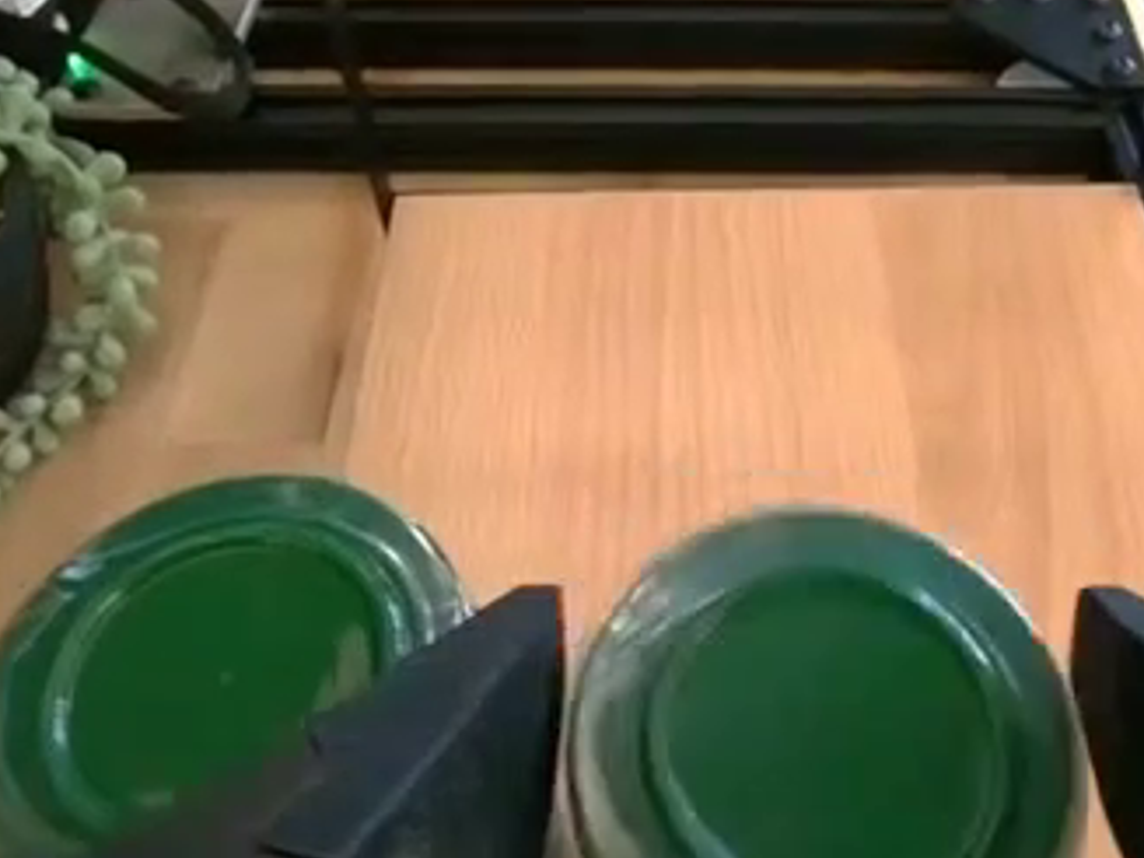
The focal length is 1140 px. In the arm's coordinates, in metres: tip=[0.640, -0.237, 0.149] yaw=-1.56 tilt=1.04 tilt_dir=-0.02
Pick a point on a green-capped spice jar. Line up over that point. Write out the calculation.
Green-capped spice jar: pixel (823, 726)
Spot straight below the gripper: (825, 627)
Offset right in the picture: about -0.002 m
Offset up in the picture: about -0.014 m
Picture right, in the arm's axes = (cos(yaw), sin(yaw)) = (cos(-1.56), sin(-1.56)) = (0.011, -1.000)
Picture up, in the arm's axes = (-sin(yaw), cos(yaw)) = (1.000, 0.011)
Move = offset right * picture right + offset up * picture up = -0.002 * (0.011, -1.000) + (-0.014) * (1.000, 0.011) = (-0.014, 0.002) m
Goal = tip + move = (0.640, -0.237) + (-0.014, 0.002) = (0.626, -0.235) m
Length of the move = sqrt((-0.014)^2 + 0.002^2) = 0.014 m
Lined up to begin with (within 0.02 m)? 0.014 < 0.02, so yes
